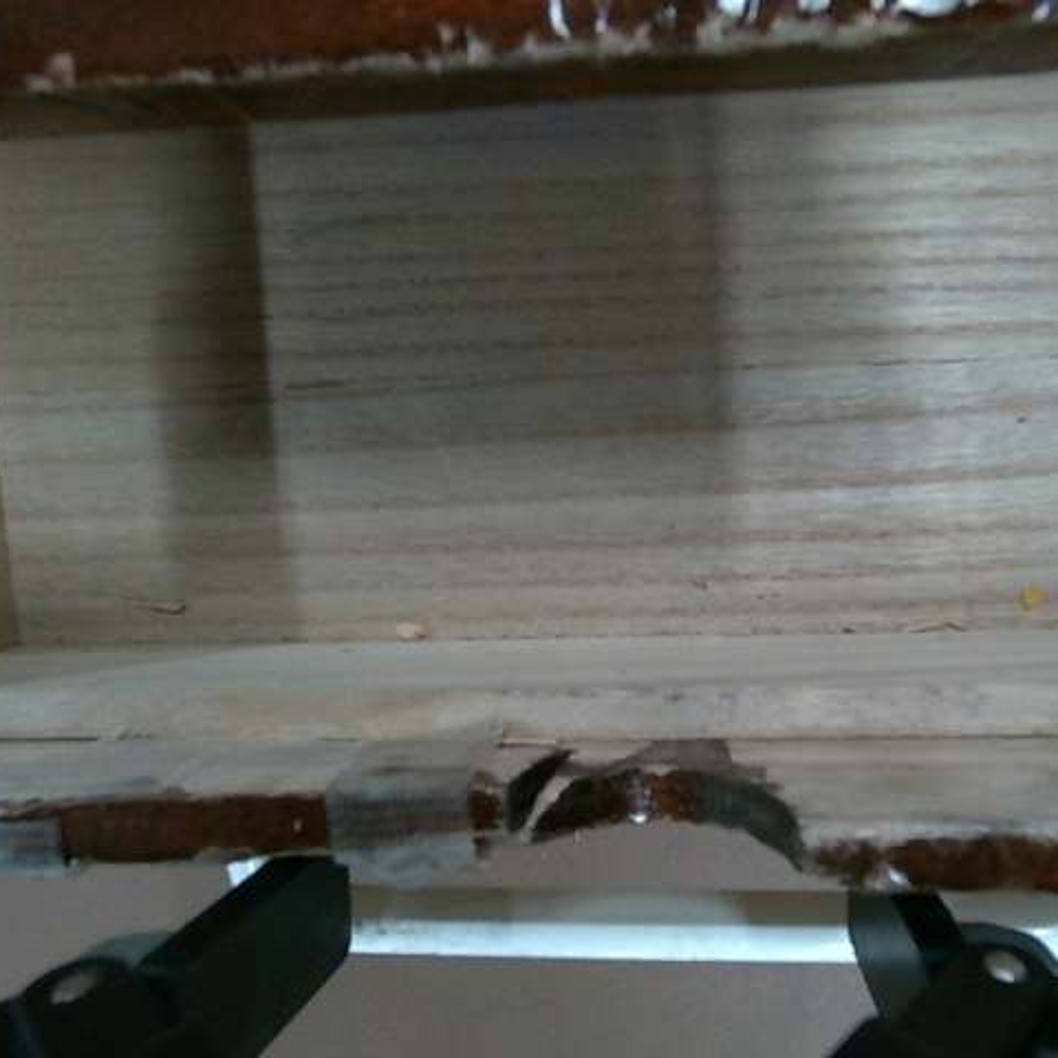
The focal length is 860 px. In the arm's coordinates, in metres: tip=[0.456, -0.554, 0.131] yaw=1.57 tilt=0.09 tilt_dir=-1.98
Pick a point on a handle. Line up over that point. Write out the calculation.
Handle: at (600, 924)
Going straight down, the gripper lands at: (606, 833)
Offset right in the image ≈ -0.003 m
Offset up in the image ≈ -0.022 m
Image right, in the arm's axes = (cos(yaw), sin(yaw)) = (cos(1.57), sin(1.57)) = (0.001, 1.000)
Image up, in the arm's axes = (-sin(yaw), cos(yaw)) = (-1.000, 0.001)
Move = offset right * image right + offset up * image up = -0.003 * (0.001, 1.000) + (-0.022) * (-1.000, 0.001) = (0.022, -0.003) m
New position = tip + move = (0.456, -0.554) + (0.022, -0.003) = (0.478, -0.557) m
Length of the move = sqrt(0.022^2 + (-0.003)^2) = 0.022 m
Lined up before the move (within 0.02 m)? 0.022 >= 0.02, so no
